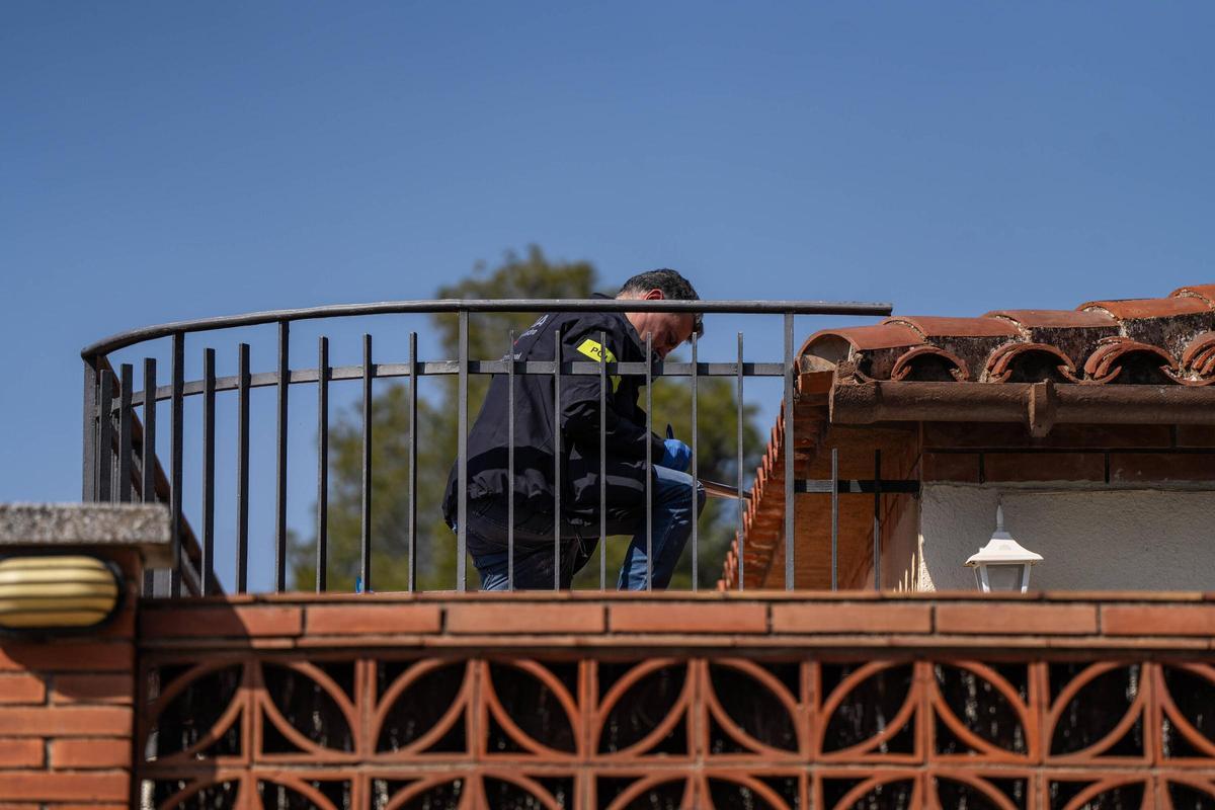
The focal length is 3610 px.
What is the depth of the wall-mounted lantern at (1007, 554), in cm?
1172.7
